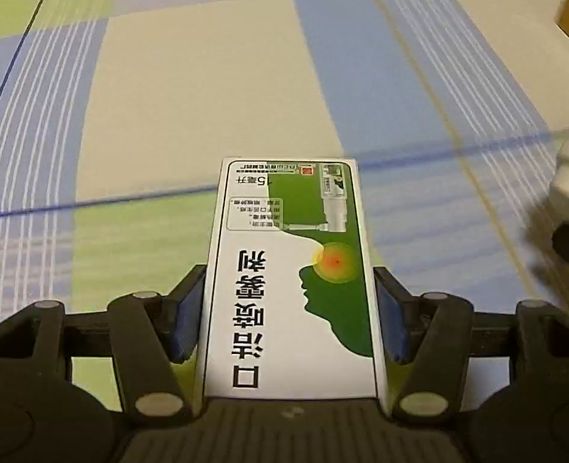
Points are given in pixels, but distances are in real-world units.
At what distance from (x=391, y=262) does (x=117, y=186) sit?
0.142 meters

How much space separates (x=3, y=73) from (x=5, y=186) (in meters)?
0.107

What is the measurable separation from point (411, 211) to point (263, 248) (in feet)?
0.358

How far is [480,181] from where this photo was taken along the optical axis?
9.20 inches

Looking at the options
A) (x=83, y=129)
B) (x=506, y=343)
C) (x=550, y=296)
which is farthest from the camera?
(x=83, y=129)

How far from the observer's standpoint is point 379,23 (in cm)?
30.3

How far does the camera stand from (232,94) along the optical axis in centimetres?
25.9

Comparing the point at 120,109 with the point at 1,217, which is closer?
the point at 1,217

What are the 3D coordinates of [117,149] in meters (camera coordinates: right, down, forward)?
(-0.092, -0.043, 0.236)

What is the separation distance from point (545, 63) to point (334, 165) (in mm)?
250

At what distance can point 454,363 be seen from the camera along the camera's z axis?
0.074 metres

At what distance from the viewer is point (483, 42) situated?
0.980 ft

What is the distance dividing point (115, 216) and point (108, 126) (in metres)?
0.062

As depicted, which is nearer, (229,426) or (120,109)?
(229,426)

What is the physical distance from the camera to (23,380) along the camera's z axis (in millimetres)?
63

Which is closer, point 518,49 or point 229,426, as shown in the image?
point 229,426

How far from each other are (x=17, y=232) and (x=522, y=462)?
0.764 ft

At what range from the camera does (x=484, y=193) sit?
230mm

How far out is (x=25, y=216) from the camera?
0.211m

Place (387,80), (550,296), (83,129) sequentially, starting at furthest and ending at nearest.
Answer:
(387,80), (83,129), (550,296)

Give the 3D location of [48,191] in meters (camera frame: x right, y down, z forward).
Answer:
(-0.127, -0.018, 0.220)

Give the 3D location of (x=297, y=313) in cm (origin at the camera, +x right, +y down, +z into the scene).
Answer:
(0.4, 2.3, 12.6)

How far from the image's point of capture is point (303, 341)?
0.396 ft
